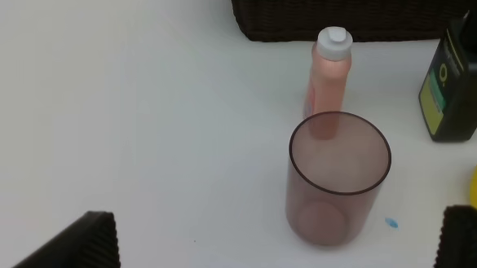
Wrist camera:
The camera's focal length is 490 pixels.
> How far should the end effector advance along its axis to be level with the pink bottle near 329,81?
approx. 27.6 centimetres
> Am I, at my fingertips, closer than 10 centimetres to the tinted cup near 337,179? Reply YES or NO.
NO
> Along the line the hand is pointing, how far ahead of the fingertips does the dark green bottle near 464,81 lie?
approx. 27.3 centimetres
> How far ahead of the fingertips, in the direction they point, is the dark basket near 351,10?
approx. 41.8 centimetres
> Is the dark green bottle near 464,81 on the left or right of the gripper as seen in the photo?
right
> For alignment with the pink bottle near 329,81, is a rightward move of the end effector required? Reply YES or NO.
YES
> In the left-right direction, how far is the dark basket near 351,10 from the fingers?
right 9.0 centimetres
